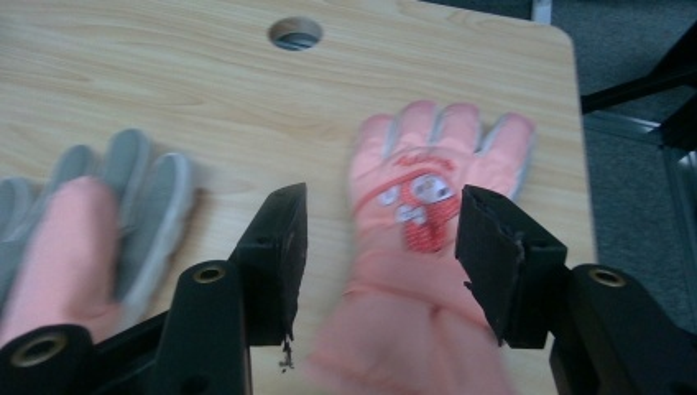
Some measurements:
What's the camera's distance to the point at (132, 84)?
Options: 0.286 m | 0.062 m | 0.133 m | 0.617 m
0.286 m
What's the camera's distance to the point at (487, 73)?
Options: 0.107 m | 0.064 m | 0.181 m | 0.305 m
0.305 m
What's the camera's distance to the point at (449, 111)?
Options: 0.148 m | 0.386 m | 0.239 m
0.239 m
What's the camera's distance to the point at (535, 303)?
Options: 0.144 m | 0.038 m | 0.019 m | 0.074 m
0.074 m
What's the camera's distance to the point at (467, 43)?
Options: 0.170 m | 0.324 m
0.324 m
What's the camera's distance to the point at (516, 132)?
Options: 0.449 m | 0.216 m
0.216 m
